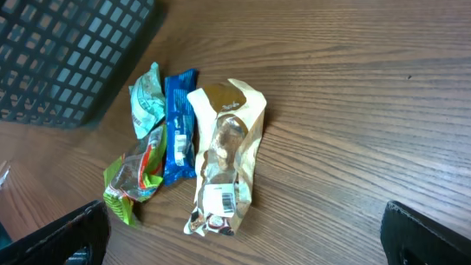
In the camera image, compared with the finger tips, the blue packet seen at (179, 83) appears higher.
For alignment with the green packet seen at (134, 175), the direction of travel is left.
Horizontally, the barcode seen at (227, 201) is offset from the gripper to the left.
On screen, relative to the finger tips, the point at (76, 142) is higher.
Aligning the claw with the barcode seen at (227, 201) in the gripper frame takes 2.0 centimetres left and 16.1 centimetres down.
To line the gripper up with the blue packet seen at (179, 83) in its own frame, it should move 10.8 centimetres left and 8.0 centimetres down.
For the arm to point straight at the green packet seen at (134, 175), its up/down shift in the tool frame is 19.2 centimetres down.
